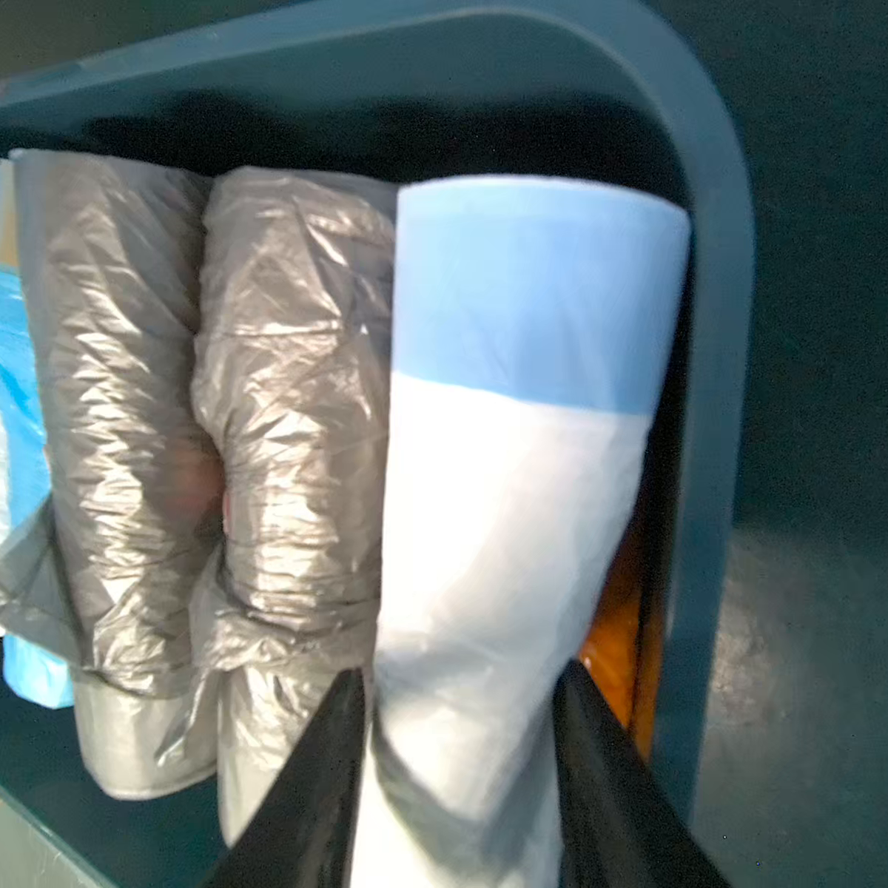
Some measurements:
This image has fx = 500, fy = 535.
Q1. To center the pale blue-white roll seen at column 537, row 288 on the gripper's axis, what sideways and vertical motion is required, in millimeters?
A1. right by 10 and up by 72

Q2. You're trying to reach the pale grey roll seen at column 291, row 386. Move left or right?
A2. left

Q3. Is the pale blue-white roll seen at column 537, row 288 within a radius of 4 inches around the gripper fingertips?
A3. yes

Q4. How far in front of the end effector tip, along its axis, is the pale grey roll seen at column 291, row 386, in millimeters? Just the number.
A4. 28

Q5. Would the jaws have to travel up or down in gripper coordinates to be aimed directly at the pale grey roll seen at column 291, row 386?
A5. up

